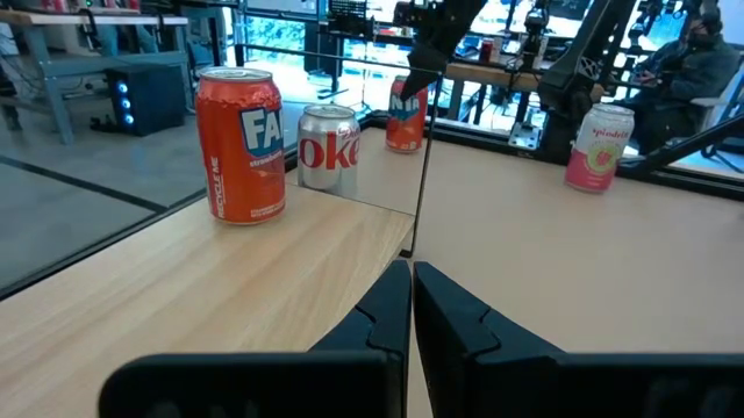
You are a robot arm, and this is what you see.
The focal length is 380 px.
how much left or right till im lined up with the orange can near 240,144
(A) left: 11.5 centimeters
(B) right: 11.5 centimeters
(A) left: 11.5 centimeters

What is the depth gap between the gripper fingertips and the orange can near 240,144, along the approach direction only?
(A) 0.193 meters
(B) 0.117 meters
(A) 0.193 meters

